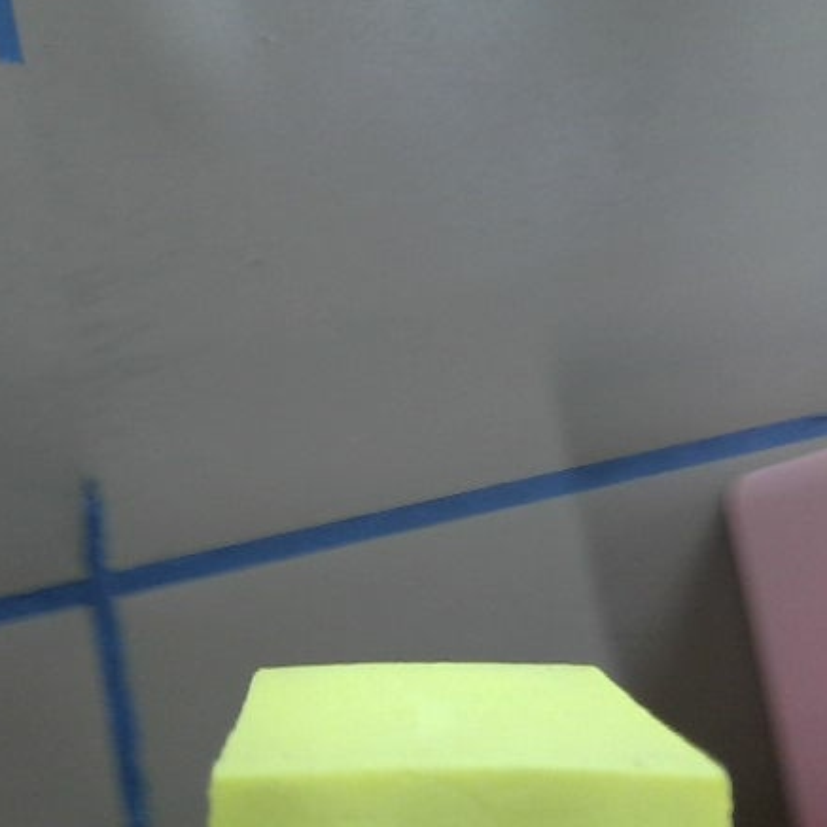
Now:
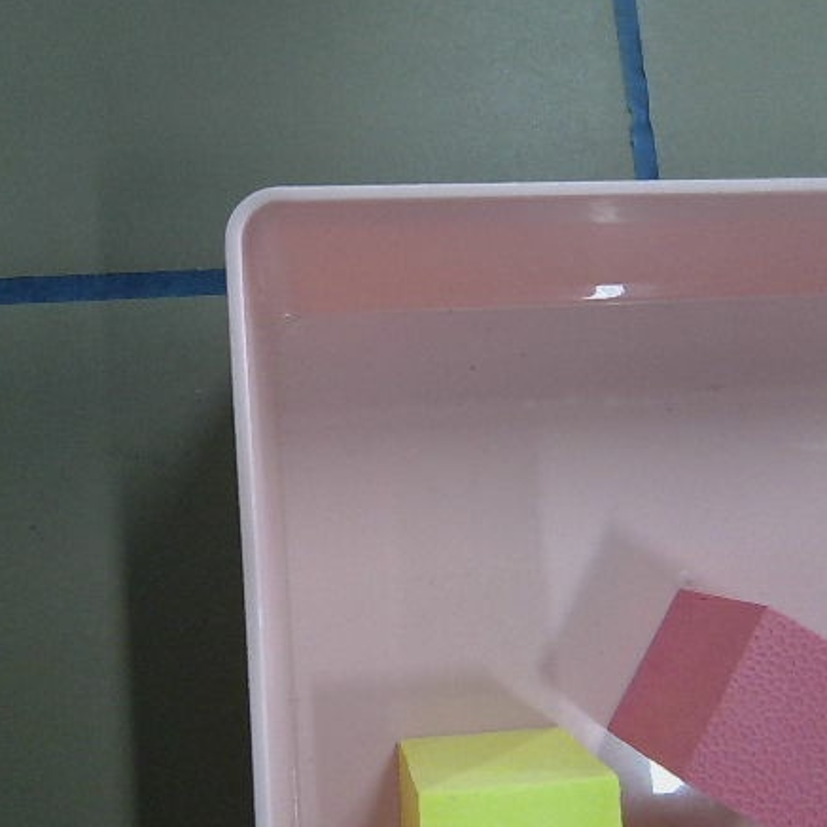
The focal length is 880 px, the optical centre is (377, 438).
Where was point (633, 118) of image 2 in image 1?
out of view
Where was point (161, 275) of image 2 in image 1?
[631, 458]
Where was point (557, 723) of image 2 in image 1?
out of view
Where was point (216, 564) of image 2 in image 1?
[738, 726]
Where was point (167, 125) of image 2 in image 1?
[607, 316]
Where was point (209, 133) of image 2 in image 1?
[644, 317]
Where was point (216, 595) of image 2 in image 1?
[744, 755]
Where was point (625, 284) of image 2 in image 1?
out of view
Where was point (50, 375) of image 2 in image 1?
[556, 572]
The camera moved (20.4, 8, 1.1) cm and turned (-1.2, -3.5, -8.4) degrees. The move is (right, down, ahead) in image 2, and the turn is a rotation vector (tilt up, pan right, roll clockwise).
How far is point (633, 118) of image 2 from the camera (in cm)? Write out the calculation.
Match in image 1: out of view, so can't triangulate
Depth by eye ≈ 36.2 cm
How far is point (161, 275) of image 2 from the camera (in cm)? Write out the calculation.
Match in image 1: (631, 458)
Lens distortion: small
Corrected for the turn = (631, 458) rotated by (1.2, 3.5, 8.4) degrees = (686, 481)
Shift in x = 686 − 161 = 525 px
Pixels from centre = 686 − 377 = 309 px
Depth = (focal length × move right − pixels from centre × move ahead) ÷ shift = (880 × 20.4 − 309 × 1.1) ÷ 525 = (17952 − 339.9) ÷ 525 = 17612.1 ÷ 525 = 33.5 cm
